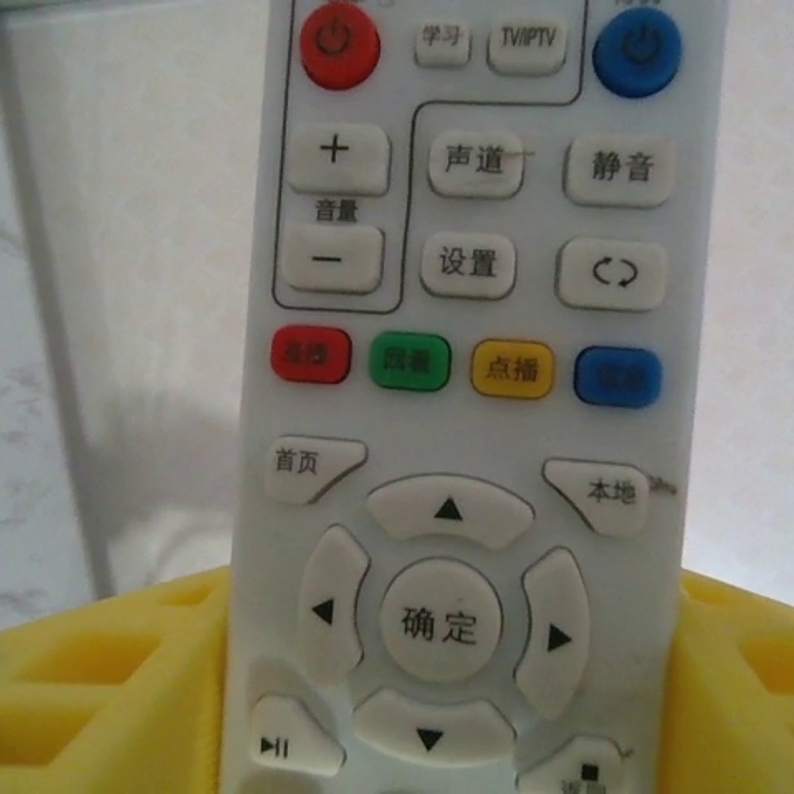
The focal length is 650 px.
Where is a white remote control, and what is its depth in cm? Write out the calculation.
Position in the image: (487, 186)
Opposite edges: (246, 381), (692, 412)
Span in pixels = √((692 - 246)² + (412 - 381)²) = 447 px
True span ≈ 5.0 cm
Depth = focal length × true span / span in pixels = 650 × 5.0 / 447 = 7.3 cm
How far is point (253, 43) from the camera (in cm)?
65.2
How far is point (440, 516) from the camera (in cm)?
7.1
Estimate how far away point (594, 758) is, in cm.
7.1
